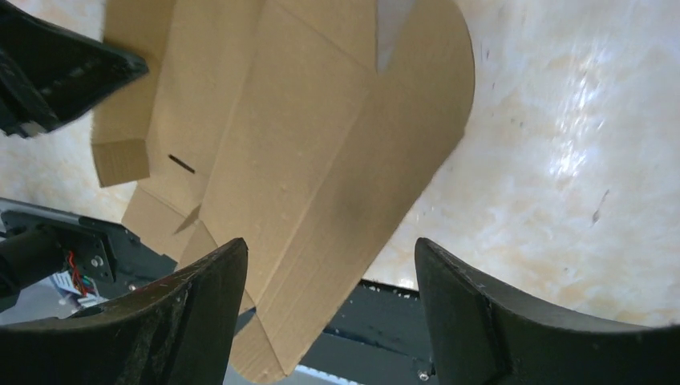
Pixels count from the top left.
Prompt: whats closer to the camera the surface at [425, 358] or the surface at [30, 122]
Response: The surface at [30, 122].

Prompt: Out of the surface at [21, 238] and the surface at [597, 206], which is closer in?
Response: The surface at [597, 206].

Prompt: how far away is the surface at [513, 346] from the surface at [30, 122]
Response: 0.270 metres.

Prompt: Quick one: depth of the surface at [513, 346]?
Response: 0.066 metres.

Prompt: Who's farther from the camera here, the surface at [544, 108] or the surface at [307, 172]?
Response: The surface at [307, 172].

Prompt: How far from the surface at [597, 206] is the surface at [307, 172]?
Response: 0.193 metres.

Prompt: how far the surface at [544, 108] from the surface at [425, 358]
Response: 0.222 metres.

